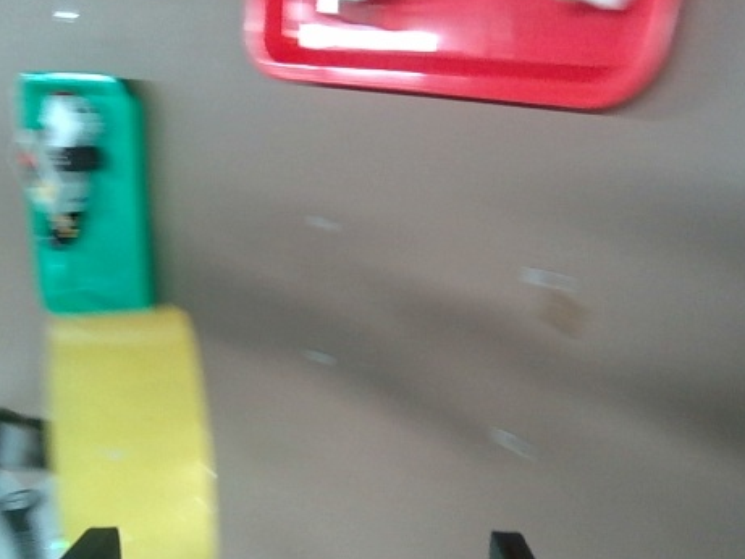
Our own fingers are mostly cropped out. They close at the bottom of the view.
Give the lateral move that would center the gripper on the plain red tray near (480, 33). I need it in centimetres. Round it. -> Approximately 10 cm right.
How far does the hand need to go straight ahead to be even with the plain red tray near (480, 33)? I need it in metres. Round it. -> The plain red tray near (480, 33): 0.28 m.
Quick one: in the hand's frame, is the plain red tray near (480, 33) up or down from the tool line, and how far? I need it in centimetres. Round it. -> You'd move 22 cm up.
